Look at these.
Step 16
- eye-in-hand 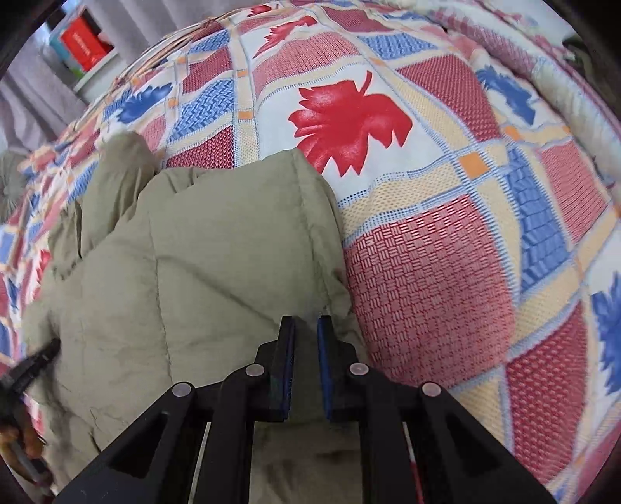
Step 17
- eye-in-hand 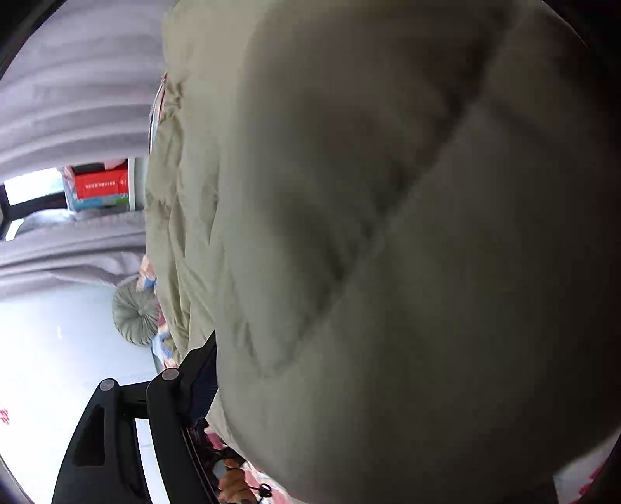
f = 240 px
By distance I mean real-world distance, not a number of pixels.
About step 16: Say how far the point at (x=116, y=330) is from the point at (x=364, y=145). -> 22.4 centimeters
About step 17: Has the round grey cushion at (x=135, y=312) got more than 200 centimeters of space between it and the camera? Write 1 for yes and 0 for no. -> 0
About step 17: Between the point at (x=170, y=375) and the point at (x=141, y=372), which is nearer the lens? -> the point at (x=170, y=375)
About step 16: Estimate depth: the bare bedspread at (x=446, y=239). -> 11.3 centimeters
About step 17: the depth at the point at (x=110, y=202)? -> 102.1 centimeters
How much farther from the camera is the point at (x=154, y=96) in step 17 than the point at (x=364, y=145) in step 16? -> 39.8 centimeters
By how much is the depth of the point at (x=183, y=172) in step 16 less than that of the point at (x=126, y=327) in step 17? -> 75.6 centimeters
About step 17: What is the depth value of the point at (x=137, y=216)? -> 100.0 centimeters
